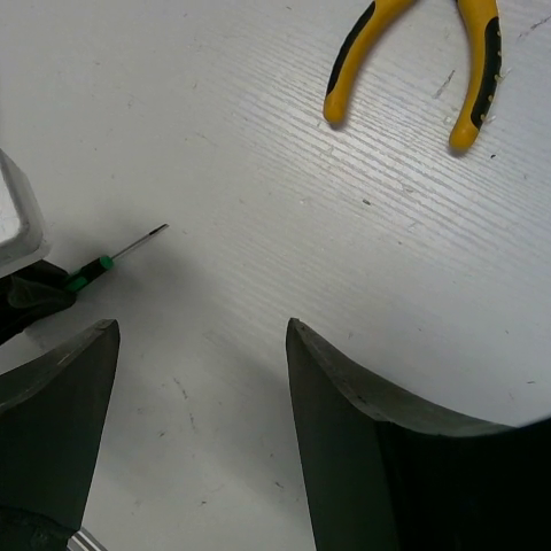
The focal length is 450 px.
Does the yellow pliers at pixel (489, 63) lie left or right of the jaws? Right!
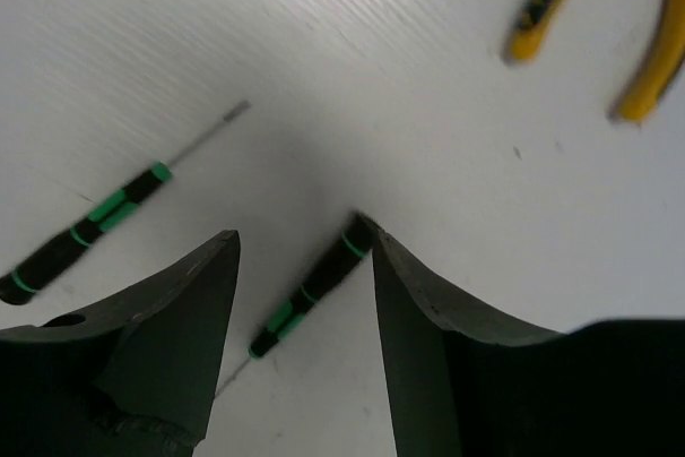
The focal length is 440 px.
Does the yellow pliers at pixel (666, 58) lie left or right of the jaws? Right!
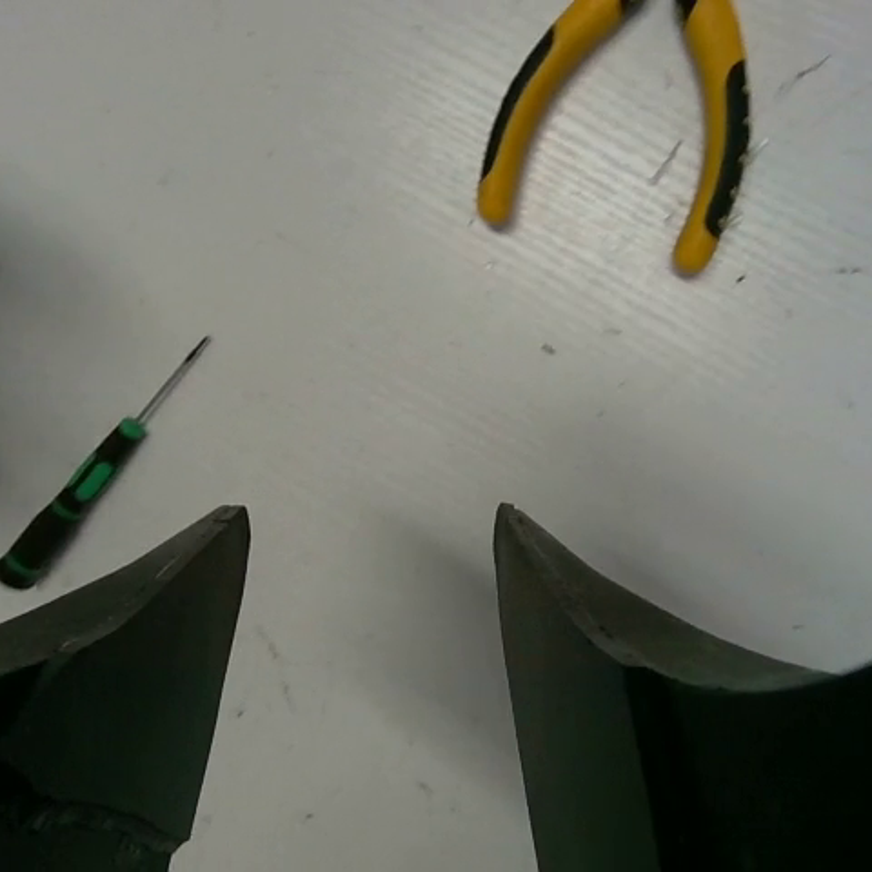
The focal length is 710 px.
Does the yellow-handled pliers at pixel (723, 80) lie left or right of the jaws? Right!
